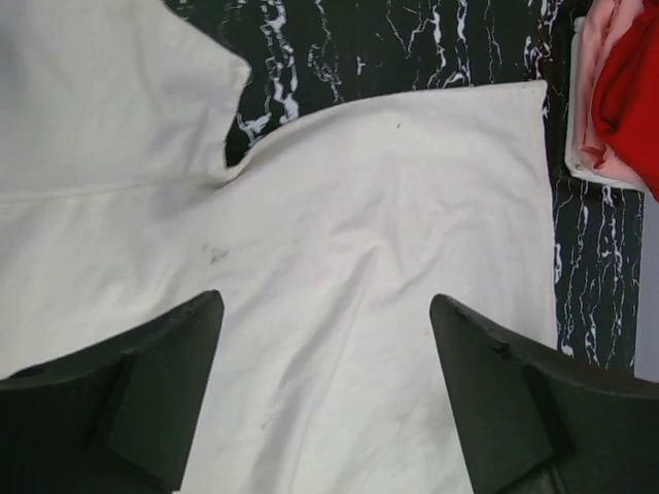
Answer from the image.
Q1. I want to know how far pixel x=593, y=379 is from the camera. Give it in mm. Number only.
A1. 72

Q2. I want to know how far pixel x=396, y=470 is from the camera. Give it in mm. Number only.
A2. 423

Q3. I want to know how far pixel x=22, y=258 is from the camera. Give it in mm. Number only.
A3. 257

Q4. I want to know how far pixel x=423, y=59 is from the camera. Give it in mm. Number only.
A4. 392

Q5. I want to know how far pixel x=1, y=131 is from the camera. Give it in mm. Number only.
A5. 247

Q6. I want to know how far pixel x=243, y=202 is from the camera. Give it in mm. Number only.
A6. 318

